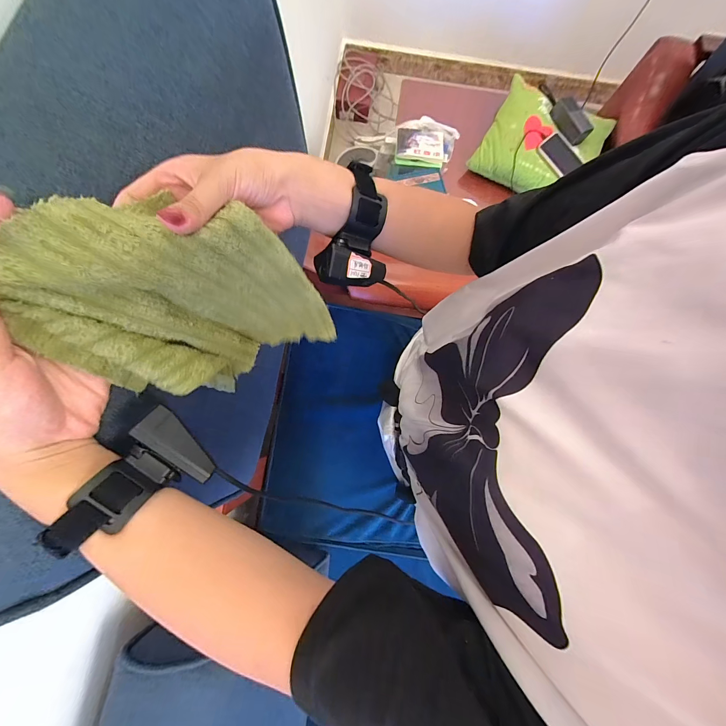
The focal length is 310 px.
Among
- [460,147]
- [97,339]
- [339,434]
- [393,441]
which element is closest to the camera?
[97,339]

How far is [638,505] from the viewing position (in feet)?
0.483

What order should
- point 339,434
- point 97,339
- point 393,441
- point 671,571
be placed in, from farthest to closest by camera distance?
point 339,434
point 393,441
point 97,339
point 671,571

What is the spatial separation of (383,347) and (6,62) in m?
0.813

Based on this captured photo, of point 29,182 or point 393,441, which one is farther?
point 393,441

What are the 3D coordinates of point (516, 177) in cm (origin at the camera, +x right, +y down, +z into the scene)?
(46.4, -56.0, 93.6)

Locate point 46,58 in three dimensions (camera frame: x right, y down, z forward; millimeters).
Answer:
(-234, -225, 228)

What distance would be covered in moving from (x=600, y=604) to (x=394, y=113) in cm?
206.6

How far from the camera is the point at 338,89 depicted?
5.010ft

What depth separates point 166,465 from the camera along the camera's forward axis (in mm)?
237

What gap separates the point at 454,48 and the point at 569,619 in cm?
219.4

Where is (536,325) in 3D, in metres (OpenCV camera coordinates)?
(0.125, -0.027, 0.223)

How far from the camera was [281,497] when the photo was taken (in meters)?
0.853

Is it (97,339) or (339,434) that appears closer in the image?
(97,339)

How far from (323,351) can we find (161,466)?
0.701 meters

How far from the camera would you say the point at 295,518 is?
2.774 ft

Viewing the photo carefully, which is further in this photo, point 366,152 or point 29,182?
point 366,152

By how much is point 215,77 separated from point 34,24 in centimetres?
12.8

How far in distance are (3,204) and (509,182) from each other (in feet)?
3.652

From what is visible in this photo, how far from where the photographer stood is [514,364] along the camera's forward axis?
23.1cm

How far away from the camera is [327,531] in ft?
2.804

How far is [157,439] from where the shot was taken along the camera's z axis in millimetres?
236

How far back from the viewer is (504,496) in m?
0.197
